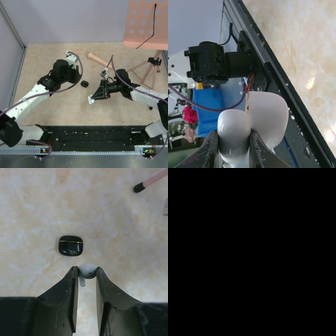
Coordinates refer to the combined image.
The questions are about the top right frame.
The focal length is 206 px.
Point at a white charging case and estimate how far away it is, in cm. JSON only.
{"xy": [235, 133], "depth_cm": 12.6}
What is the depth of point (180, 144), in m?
4.454
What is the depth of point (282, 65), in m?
0.380
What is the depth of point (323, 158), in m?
0.307
